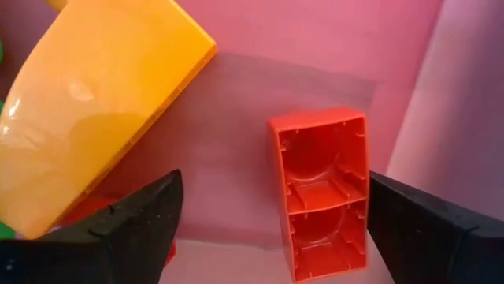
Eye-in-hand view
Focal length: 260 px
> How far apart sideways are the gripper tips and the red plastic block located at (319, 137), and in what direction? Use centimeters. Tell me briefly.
Probably 1.8cm right.
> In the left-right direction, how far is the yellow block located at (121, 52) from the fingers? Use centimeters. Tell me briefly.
Estimate: 5.0cm left.
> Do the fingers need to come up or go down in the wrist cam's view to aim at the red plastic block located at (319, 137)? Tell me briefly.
Up, in the camera frame.
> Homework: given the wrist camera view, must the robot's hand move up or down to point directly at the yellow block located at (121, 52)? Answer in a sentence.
Move the hand up.
